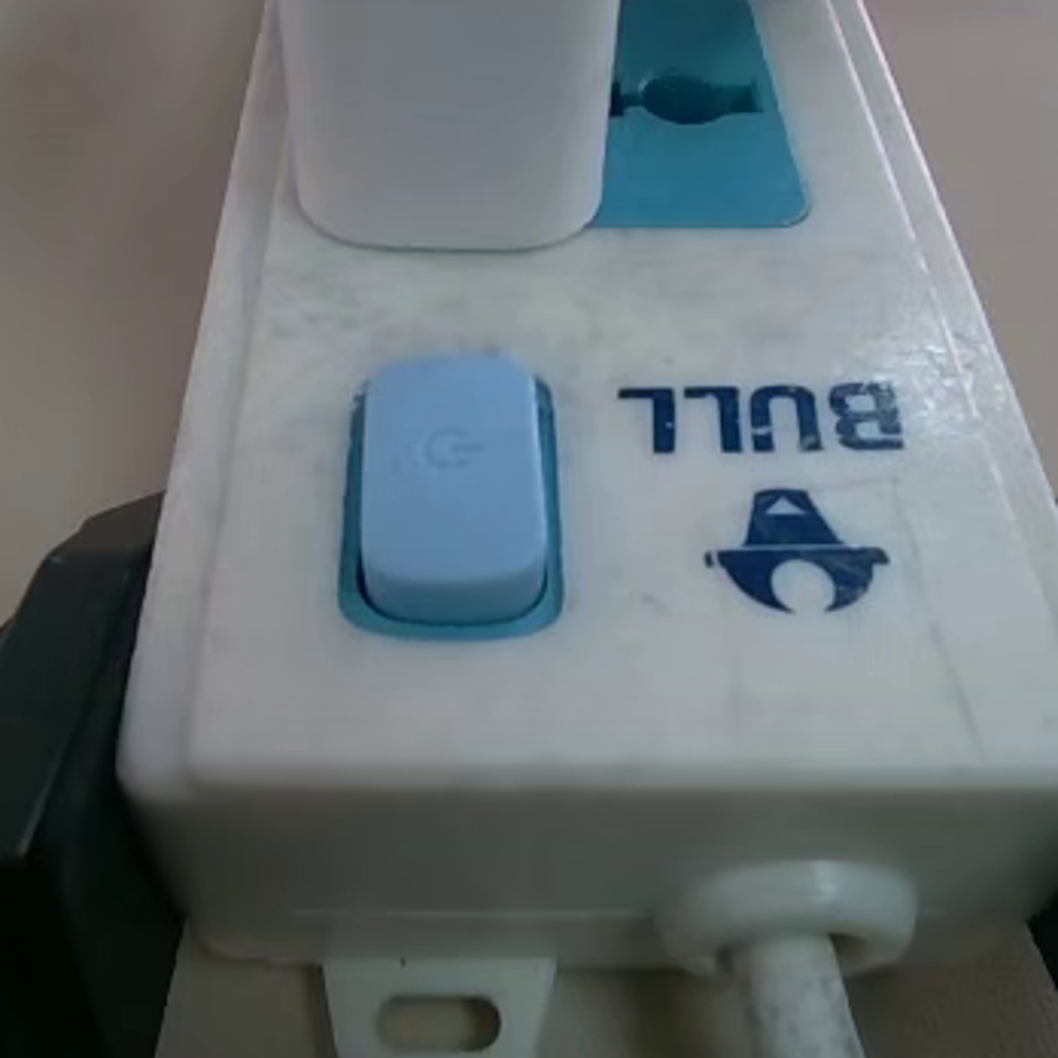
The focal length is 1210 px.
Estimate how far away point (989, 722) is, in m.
0.066
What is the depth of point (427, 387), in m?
0.079
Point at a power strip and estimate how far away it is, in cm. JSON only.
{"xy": [703, 609], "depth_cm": 7.1}
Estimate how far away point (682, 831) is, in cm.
6.8
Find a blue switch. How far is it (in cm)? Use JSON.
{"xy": [454, 500], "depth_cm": 7.3}
